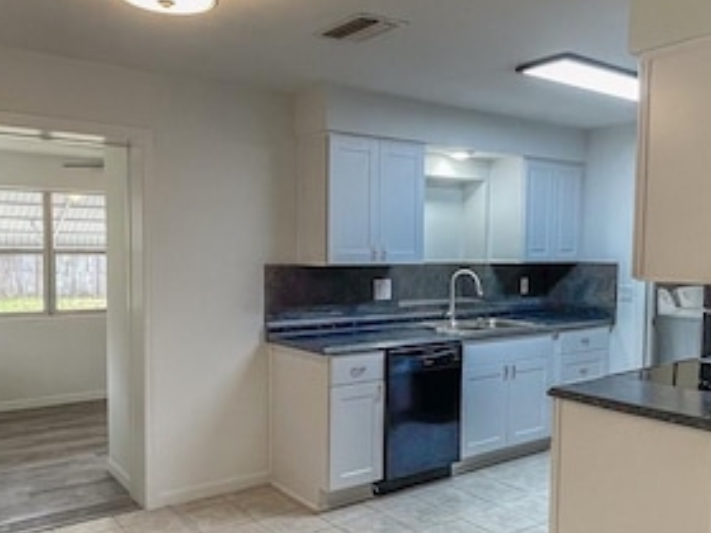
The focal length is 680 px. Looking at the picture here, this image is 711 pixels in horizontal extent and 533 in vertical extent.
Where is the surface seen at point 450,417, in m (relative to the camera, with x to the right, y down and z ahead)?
(0.59, 0.96, 4.29)

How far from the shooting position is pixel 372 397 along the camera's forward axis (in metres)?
3.93

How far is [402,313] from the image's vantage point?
5.07 m

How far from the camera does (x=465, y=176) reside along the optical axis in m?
5.53

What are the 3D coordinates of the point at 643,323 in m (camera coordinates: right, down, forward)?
(2.26, 0.46, 5.46)

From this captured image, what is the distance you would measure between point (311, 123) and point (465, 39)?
1264mm

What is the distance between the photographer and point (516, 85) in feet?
13.2

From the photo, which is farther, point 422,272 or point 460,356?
point 422,272

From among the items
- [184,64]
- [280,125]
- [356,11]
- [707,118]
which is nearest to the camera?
[707,118]

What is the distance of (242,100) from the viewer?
4.08 meters

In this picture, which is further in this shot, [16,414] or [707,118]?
[16,414]

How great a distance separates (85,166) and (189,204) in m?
3.07

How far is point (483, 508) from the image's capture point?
12.7 feet

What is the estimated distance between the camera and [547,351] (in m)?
4.87

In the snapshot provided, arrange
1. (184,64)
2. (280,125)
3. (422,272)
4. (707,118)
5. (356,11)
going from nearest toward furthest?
(707,118), (356,11), (184,64), (280,125), (422,272)

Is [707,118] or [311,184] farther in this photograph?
[311,184]

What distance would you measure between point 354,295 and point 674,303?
2.49 metres

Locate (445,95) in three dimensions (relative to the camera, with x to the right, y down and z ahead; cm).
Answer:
(56, -107, 435)

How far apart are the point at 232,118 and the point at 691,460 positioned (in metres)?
2.96

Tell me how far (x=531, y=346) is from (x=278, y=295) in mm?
1803

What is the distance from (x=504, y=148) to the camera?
5.06 meters

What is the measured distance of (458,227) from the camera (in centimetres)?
569

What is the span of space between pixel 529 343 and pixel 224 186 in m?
2.32
